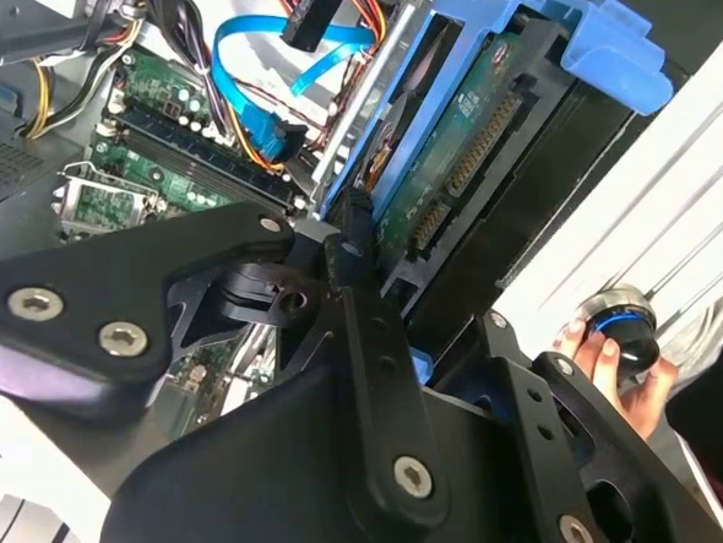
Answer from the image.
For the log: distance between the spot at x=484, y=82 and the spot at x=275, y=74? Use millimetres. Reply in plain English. Between the spot at x=484, y=82 and the spot at x=275, y=74, the distance is 212 millimetres.
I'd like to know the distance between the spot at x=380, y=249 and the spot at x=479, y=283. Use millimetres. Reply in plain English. In the real scene, the spot at x=380, y=249 and the spot at x=479, y=283 are separated by 28 millimetres, point to point.
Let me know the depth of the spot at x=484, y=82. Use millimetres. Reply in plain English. The distance between the camera and the spot at x=484, y=82 comes out to 113 millimetres.
